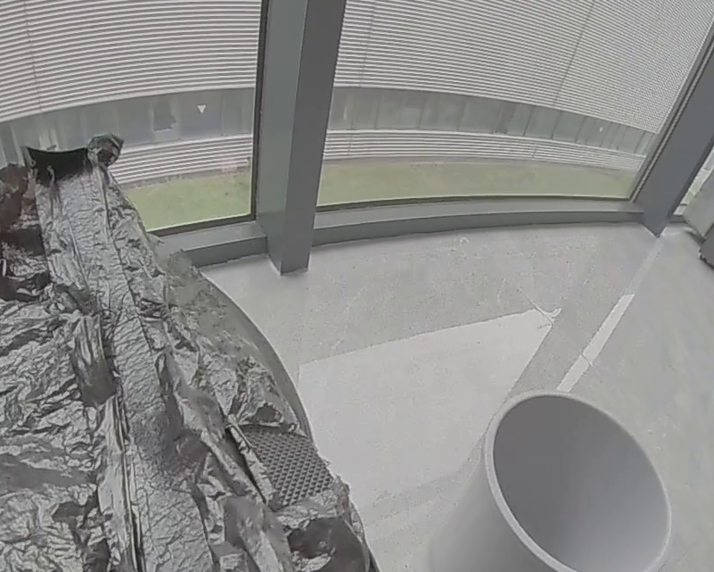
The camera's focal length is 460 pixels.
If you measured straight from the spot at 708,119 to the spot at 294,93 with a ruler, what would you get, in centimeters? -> ~135.3 centimetres
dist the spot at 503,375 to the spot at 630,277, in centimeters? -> Around 69.2 centimetres, point to point.
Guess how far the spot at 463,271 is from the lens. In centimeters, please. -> It's 103.5 centimetres away.
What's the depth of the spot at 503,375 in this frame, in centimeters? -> 82.4 centimetres, roughly.
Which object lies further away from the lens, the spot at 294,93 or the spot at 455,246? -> The spot at 455,246, I'd say.
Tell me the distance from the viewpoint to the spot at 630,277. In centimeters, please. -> That's 124.5 centimetres.
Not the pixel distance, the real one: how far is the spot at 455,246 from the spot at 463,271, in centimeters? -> It's about 9.6 centimetres.
